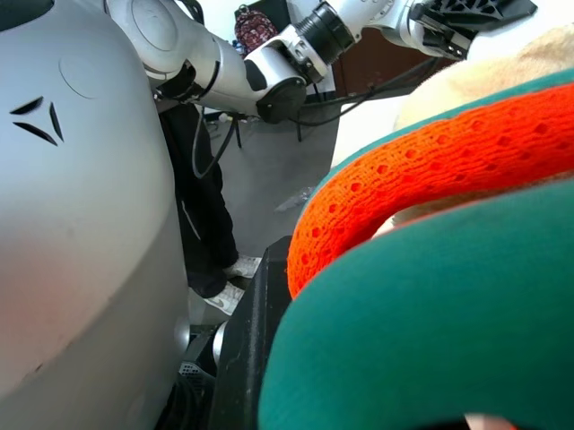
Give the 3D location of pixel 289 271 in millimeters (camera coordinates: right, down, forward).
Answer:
(1, 10, 66)

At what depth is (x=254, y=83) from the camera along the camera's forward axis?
0.381m

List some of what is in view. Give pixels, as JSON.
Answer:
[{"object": "orange mesh strap", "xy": [430, 171]}]

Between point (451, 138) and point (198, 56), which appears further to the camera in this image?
point (198, 56)

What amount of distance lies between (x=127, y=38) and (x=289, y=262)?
0.887 feet

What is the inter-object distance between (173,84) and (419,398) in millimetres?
348

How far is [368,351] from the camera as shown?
0.051 meters

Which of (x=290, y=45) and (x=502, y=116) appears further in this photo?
(x=290, y=45)

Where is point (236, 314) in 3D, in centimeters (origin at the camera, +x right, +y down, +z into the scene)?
(-0.9, 1.9, 6.9)

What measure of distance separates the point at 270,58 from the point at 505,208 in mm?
373

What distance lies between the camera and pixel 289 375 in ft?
0.176

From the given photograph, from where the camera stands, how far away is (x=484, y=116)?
6.1 centimetres

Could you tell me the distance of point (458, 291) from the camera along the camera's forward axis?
0.163 ft

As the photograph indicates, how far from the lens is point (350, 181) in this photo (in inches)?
2.43

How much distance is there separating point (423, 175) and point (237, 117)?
39.4cm

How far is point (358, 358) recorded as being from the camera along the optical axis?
0.169ft

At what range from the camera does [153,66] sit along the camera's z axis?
0.990 feet
